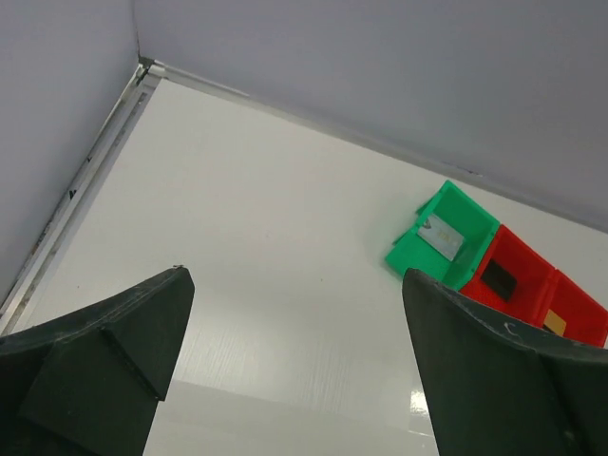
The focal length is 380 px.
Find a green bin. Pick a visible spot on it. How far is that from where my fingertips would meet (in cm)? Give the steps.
Where the fingertips would meet: pixel (296, 268), depth ≈ 15.0 cm
Green bin: pixel (448, 239), depth ≈ 68.5 cm
Forward = object depth − fingertip depth = 68.5 − 15.0 = 53.5 cm
Right of the fingertips ≈ 26.3 cm
Down from the fingertips ≈ 0.6 cm
Distance = √(forward² + right² + down²) = √(53.5² + 26.3² + 0.6²) = 59.6 cm
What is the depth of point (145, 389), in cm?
10.8
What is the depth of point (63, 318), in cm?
8.8
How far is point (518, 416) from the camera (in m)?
0.067
